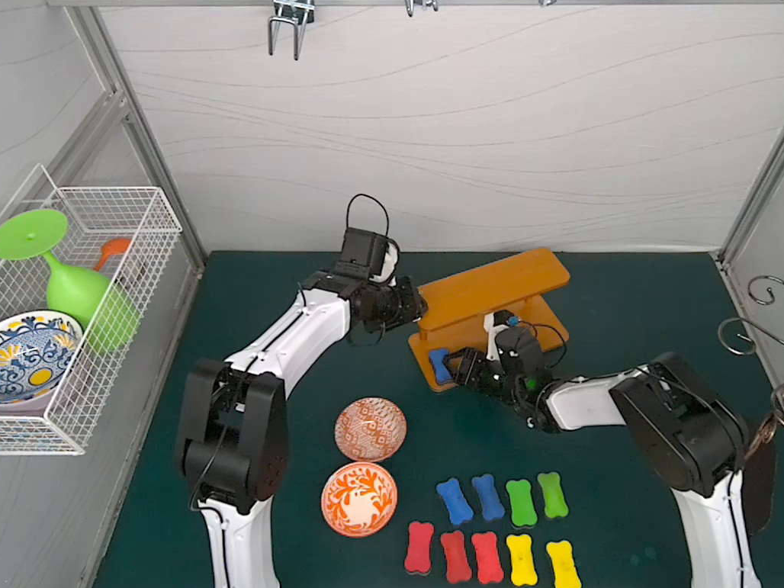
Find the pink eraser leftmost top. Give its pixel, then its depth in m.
(419, 558), 0.822 m
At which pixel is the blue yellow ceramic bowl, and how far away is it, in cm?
(21, 359), 63.9 cm
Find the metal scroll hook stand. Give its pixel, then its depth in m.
(739, 335), 0.690 m
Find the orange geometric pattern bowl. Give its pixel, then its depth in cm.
(368, 428), 95.9 cm
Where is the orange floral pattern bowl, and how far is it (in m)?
(359, 499), 0.879 m
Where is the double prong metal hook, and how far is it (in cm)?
(297, 5), 79.7 cm
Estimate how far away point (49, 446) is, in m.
0.596
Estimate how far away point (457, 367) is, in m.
0.943
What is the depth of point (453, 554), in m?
0.820
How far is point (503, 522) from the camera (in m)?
0.860
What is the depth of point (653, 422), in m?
0.575
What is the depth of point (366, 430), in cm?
95.9
